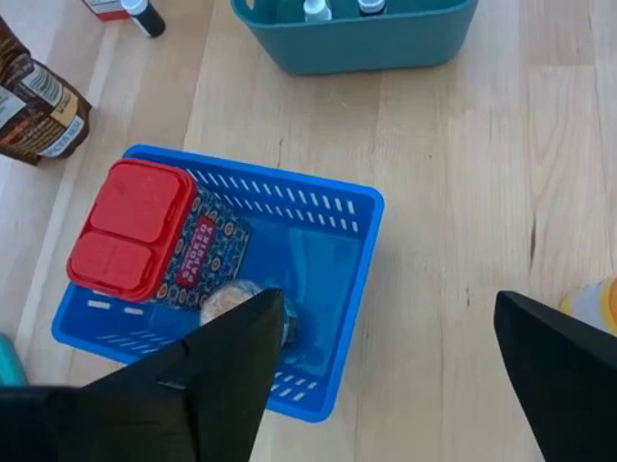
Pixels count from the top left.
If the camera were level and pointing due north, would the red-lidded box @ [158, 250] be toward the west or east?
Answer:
West.
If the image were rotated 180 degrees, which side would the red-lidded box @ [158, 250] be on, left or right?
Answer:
Right.
